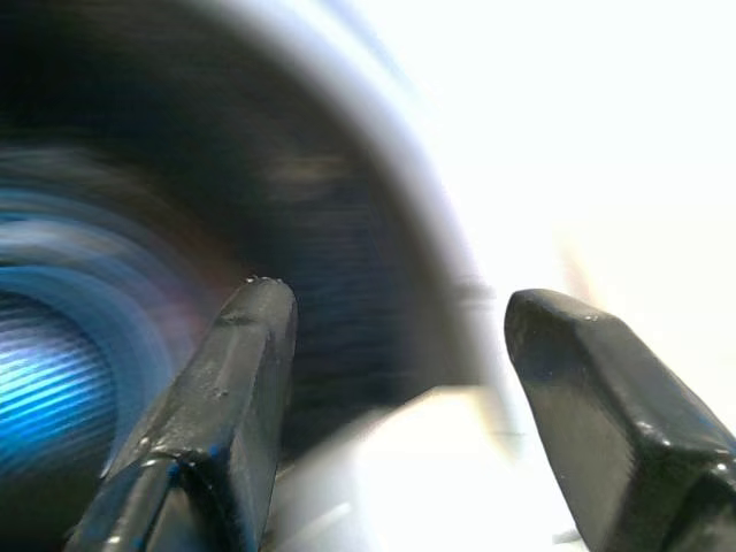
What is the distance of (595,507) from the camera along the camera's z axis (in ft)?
0.220

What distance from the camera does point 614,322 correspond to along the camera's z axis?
0.223 ft

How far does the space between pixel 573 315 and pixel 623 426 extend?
0.017m

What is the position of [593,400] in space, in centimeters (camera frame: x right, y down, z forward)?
(3.3, 1.9, 6.9)

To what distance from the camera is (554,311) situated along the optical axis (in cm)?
7.4

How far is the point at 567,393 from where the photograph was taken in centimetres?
7.8

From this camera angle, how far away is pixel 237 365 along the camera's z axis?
0.215 ft

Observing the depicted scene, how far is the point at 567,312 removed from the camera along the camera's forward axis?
2.83 inches

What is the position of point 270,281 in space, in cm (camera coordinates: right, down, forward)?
(-1.7, 0.1, 7.9)

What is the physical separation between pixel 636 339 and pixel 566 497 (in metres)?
0.029

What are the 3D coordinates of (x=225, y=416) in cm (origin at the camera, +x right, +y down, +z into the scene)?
(-1.8, 1.8, 5.8)

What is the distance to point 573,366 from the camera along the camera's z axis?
74 mm

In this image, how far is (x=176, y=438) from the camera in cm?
5.5

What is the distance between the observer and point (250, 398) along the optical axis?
0.063 meters

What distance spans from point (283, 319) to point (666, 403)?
0.174 ft
